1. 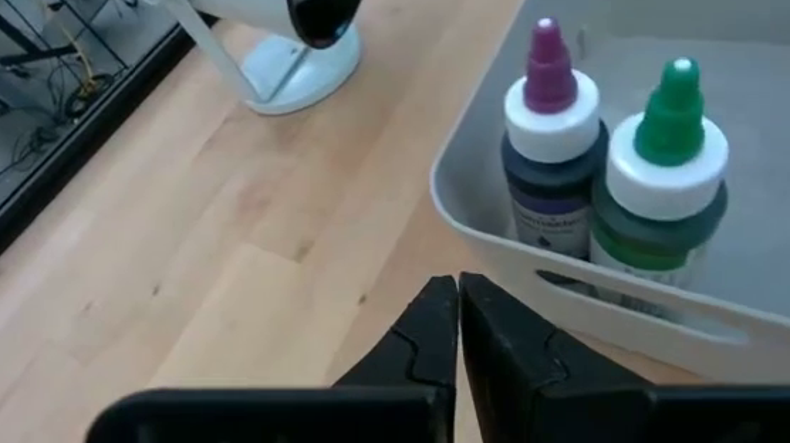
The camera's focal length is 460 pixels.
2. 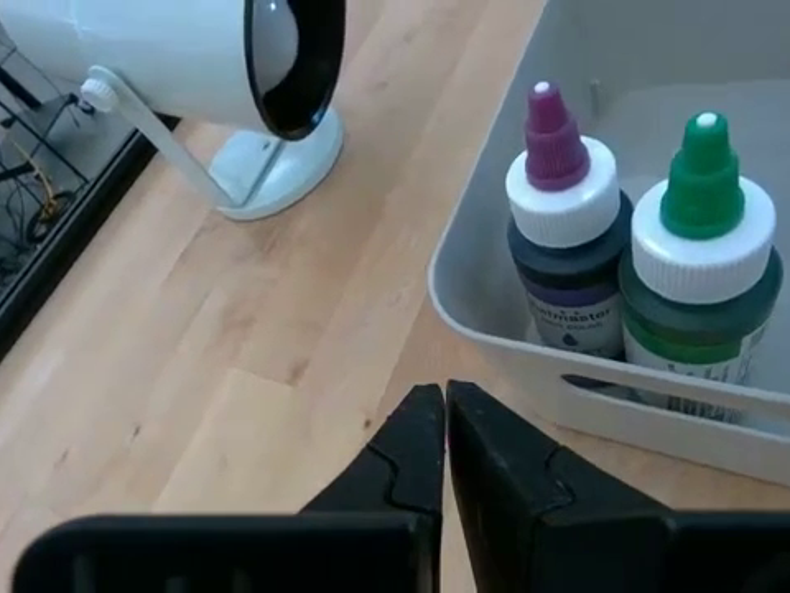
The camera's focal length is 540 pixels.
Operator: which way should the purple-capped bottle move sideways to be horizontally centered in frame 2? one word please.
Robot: Left.
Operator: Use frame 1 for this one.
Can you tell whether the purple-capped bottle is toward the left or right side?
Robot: Right.
